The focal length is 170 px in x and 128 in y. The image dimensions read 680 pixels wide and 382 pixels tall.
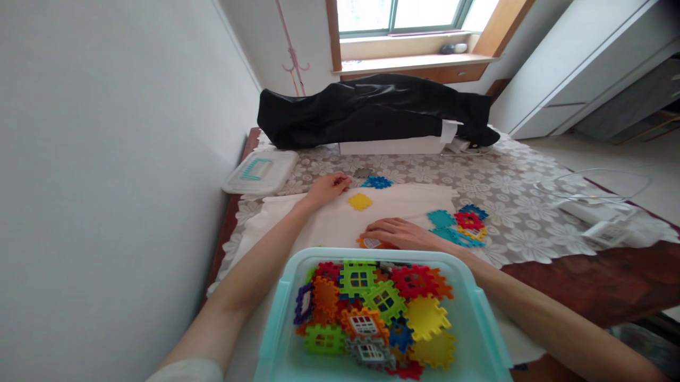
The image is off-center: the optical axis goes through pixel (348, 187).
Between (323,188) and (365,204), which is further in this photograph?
(365,204)

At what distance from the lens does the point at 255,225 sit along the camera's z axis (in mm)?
395

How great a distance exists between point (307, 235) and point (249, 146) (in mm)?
548

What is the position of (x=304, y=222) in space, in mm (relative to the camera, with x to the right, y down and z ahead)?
(-96, 101, 371)

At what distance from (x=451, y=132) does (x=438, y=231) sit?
349 mm

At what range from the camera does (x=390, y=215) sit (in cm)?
41.5

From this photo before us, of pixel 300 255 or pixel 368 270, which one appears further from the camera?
pixel 368 270

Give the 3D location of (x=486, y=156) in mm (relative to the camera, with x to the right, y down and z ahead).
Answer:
(467, -143, 567)

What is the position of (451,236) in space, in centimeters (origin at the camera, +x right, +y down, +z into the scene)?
(22.5, 14.1, 36.9)

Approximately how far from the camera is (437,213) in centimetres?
41.0

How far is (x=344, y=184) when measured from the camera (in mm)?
429

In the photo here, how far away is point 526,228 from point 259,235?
612mm

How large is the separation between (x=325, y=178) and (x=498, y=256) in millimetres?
425

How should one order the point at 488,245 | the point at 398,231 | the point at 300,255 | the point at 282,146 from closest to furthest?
the point at 300,255 < the point at 398,231 < the point at 488,245 < the point at 282,146

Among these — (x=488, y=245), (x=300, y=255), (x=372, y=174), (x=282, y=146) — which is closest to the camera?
(x=300, y=255)

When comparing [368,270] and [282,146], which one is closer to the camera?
[368,270]

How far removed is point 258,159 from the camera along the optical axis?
0.57 meters

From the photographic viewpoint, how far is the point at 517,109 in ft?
5.66

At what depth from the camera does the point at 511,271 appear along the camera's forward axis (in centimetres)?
32.7

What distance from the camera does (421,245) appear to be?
0.992 feet

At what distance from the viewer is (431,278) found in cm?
21.9

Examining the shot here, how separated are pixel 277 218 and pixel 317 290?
22.9cm

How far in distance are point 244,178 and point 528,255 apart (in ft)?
2.45
